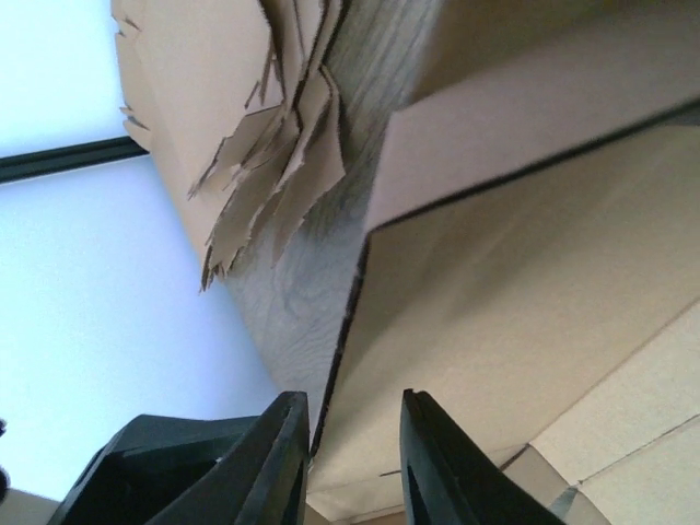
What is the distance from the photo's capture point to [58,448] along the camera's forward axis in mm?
580

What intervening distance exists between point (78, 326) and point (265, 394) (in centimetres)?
30.6

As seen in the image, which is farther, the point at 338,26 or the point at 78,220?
the point at 78,220

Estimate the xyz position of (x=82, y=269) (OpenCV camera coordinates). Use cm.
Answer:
(-42.7, 1.2, 68.1)

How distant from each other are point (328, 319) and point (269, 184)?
15.1 centimetres

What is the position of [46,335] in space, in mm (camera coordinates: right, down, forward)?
(-448, 108, 628)

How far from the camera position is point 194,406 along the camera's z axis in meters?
0.662

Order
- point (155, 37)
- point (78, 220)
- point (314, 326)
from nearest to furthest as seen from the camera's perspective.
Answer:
point (314, 326) < point (155, 37) < point (78, 220)

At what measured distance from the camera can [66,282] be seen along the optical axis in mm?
664

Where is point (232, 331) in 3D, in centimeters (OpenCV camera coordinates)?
(-19.7, 11.8, 72.6)

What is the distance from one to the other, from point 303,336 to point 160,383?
0.317m

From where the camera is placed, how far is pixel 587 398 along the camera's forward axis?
196mm

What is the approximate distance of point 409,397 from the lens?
3.51 inches

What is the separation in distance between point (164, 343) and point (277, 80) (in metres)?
0.528

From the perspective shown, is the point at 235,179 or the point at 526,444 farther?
the point at 235,179

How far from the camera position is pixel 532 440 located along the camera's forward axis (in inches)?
9.16

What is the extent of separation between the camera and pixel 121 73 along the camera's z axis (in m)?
0.638

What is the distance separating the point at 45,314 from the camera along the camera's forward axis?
2.090ft

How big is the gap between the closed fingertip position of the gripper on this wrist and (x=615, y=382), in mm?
145

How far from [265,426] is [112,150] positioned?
0.826 meters

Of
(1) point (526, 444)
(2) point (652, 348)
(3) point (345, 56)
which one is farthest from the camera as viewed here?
(3) point (345, 56)

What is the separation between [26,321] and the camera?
62.5cm

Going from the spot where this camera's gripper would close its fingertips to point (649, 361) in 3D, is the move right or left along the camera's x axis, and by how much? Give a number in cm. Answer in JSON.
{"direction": "right", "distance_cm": 11.9}

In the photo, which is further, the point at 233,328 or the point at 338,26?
the point at 233,328

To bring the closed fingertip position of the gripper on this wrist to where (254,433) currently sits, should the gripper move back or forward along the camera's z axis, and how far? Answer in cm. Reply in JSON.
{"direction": "back", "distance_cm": 2.3}

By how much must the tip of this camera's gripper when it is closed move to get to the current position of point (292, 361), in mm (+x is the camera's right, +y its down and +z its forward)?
(-72, 91, 447)

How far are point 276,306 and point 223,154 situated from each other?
0.736 feet
